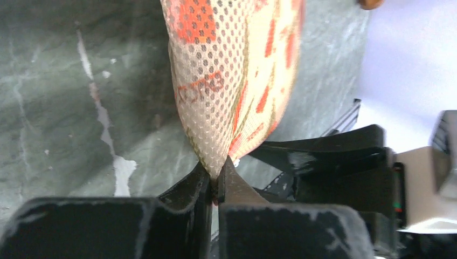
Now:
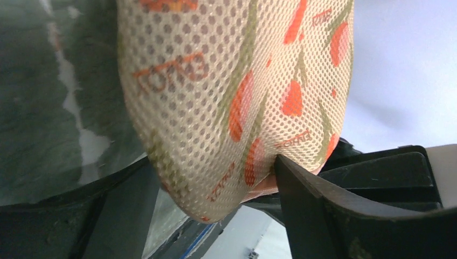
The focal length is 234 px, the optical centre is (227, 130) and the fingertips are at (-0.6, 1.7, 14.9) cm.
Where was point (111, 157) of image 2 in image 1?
[138, 177]
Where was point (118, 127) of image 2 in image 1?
[143, 153]
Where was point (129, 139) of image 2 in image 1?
[152, 162]
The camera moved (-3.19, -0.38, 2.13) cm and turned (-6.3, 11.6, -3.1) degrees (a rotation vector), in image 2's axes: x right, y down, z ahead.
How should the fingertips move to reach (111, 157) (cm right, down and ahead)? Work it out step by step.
In image 1: (138, 177)
Lens distortion: small
Corrected for the turn = (138, 177) rotated by (6.3, -11.6, 3.1) degrees = (78, 148)
Disparity in x = 78 - 111 = -33 px
Pixels from centre = 78 - 227 = -149 px
Depth = (focal length · move right - pixels from centre · move ahead) / disparity = (234 · (-3.19) - (-149) · 2.13) / (-33) = (-746.46 - (-317.37)) / (-33) = -429.09 / (-33) = 13.0 cm
Right of the camera = (x - centre x) · depth / focal length = (111 - 227) · 13.0 / 234 = -6.4 cm
Down from the camera = (y - centre y) · depth / focal length = (157 - 130) · 13.0 / 234 = 1.5 cm
Offset = (right, down, depth) - fingertips = (-6.4, 1.5, 13.0) - (-0.6, 1.7, 14.9) = (-5.8, -0.2, -1.9) cm
Between the fingers? no
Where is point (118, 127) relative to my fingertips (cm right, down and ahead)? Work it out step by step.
In image 1: (143, 153)
Lens distortion: small
Corrected for the turn = (143, 153) rotated by (6.3, -11.6, 3.1) degrees = (84, 122)
Disparity in x = 84 - 118 = -34 px
Pixels from centre = 84 - 227 = -143 px
Depth = (focal length · move right - pixels from centre · move ahead) / disparity = (234 · (-3.19) - (-143) · 2.13) / (-34) = (-746.46 - (-304.59)) / (-34) = -441.87 / (-34) = 13.0 cm
Right of the camera = (x - centre x) · depth / focal length = (118 - 227) · 13.0 / 234 = -6.1 cm
Down from the camera = (y - centre y) · depth / focal length = (127 - 130) · 13.0 / 234 = -0.2 cm
Offset = (right, down, depth) - fingertips = (-6.1, -0.2, 13.0) - (-0.6, 1.7, 14.9) = (-5.5, -1.9, -1.9) cm
Between the fingers? no
